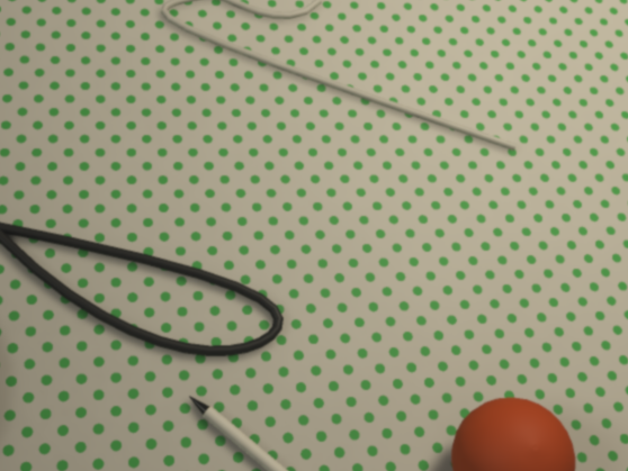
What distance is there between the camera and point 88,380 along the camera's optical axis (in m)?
0.52

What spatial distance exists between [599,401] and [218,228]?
0.846 feet

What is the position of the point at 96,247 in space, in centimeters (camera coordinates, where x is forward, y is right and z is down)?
(54.2, -13.1, 0.7)

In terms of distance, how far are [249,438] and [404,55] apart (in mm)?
291

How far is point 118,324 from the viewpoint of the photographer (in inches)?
20.68

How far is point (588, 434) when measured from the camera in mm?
551

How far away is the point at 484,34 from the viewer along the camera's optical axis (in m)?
0.66

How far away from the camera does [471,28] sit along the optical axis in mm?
657

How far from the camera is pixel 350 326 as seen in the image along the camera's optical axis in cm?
55.4

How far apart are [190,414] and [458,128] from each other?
26.3 centimetres

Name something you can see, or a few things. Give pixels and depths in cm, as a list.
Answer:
- ball (513,459): 47.1 cm

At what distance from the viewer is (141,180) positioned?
57.0 cm

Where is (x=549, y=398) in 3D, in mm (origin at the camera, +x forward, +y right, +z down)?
(556, 144, 100)

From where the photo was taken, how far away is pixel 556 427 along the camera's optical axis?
0.49 m
